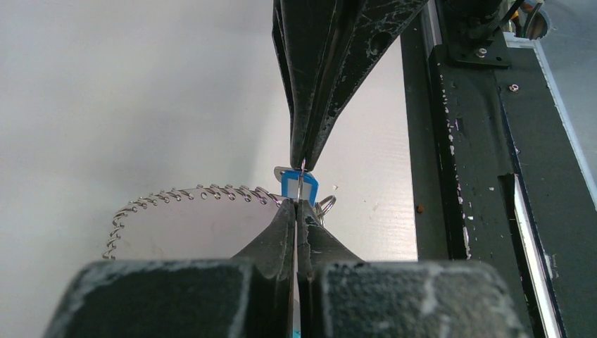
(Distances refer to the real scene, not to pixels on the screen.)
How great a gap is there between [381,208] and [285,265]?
0.205 metres

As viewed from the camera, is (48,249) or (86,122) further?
(86,122)

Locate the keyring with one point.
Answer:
(300, 186)

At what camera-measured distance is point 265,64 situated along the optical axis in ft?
1.113

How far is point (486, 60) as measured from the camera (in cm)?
34.0

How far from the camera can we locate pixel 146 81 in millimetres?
323

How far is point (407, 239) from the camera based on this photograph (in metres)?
0.252

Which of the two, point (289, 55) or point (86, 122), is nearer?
point (289, 55)

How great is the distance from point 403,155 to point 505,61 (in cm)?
18.0

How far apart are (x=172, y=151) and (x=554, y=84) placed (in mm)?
414

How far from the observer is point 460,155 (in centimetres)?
29.0

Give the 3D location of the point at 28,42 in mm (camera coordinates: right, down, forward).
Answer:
(-313, -148, 345)

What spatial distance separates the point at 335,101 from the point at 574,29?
0.437m

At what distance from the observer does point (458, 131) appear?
0.303 meters

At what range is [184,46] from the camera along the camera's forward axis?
1.144 ft

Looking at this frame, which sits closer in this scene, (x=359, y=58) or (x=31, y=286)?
(x=359, y=58)

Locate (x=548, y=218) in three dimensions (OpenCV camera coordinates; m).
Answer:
(0.213, 0.041, 0.260)

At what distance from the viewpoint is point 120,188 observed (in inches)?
10.45
